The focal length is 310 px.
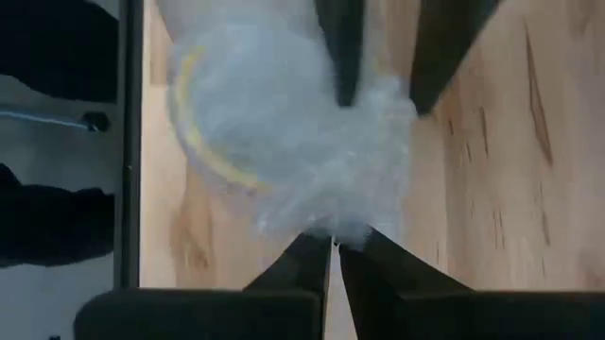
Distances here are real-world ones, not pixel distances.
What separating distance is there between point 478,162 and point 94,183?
3.357 ft

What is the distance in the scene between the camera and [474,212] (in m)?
0.23

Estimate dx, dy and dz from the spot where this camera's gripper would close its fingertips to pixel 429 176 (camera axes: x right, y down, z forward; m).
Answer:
(0.084, -0.015, 0.119)

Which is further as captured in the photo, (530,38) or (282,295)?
(530,38)

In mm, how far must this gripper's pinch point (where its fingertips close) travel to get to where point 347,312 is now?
144

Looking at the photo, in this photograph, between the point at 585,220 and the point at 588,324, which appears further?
the point at 585,220

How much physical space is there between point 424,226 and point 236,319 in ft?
0.71

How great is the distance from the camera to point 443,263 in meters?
0.22

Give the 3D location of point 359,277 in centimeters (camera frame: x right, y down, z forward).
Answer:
(1.5, 2.8, 8.0)

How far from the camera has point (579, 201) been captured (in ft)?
0.73

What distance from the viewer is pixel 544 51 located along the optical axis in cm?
22.9

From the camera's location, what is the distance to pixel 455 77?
0.23m

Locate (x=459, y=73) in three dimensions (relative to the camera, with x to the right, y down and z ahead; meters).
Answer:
(0.119, -0.075, 0.232)

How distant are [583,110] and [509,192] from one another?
8.2 cm

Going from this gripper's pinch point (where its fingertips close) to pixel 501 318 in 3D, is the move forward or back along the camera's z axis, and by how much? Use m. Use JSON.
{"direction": "back", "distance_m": 0.074}

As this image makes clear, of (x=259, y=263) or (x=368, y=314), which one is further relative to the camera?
(x=259, y=263)

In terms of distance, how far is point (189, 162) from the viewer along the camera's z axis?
0.24m

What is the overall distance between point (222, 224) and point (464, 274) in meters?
0.18

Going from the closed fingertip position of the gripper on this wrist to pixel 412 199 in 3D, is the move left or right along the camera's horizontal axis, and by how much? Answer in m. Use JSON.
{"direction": "right", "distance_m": 0.071}

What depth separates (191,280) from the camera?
0.760ft

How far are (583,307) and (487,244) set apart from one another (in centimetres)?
21.9

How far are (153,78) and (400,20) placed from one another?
0.20 meters

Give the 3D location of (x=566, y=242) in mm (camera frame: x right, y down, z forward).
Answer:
(192, 52, 221)

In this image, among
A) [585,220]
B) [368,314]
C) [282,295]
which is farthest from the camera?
[585,220]

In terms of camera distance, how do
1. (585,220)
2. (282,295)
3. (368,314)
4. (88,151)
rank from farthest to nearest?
(88,151) > (585,220) > (368,314) > (282,295)

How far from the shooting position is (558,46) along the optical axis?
22.9cm

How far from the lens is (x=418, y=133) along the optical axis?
23.0cm
